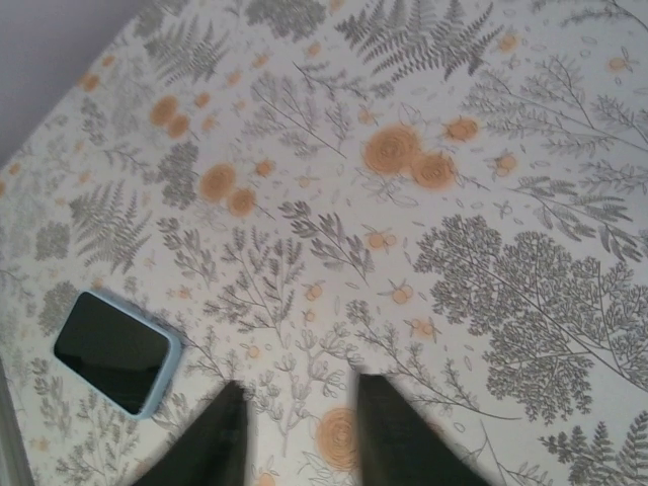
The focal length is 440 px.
Question: What's the depth of the surface at (118, 79) in this frame?
Answer: 55.9 cm

Question: Along the viewing direction, how far away is the surface at (270, 354)?
Answer: 33.5 cm

Question: From the camera's point of view, which is nearer: the surface at (579, 224) or the surface at (384, 20)?
Answer: the surface at (579, 224)

Question: What's the depth of the surface at (145, 181) in this frame?
Answer: 46.6 cm

Question: I'm wondering how far the surface at (65, 231) is from the surface at (212, 139).
Answer: 21.7 cm

